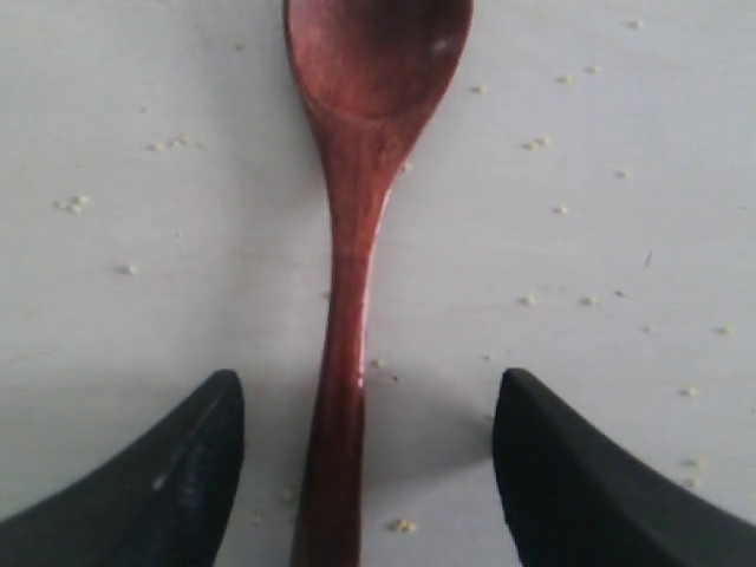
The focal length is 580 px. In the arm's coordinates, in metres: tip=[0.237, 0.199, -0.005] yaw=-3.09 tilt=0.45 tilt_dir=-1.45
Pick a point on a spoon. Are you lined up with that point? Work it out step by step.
Spoon: pixel (373, 62)
Spot straight below the gripper: (372, 413)
Error right in the picture ≈ -0.001 m
Error up in the picture ≈ 0.072 m
Picture right, in the arm's axes = (cos(yaw), sin(yaw)) = (cos(-3.09), sin(-3.09)) = (-0.999, -0.052)
Picture up, in the arm's axes = (-sin(yaw), cos(yaw)) = (0.052, -0.999)
Move = error right · picture right + error up · picture up = -0.001 · (-0.999, -0.052) + 0.072 · (0.052, -0.999) = (0.005, -0.072) m
Target = tip + move = (0.237, 0.199) + (0.005, -0.072) = (0.242, 0.127) m
Distance to move = √(0.005² + (-0.072)²) = 0.072 m
Lined up (within 0.02 m)? 0.072 ≥ 0.02, so no
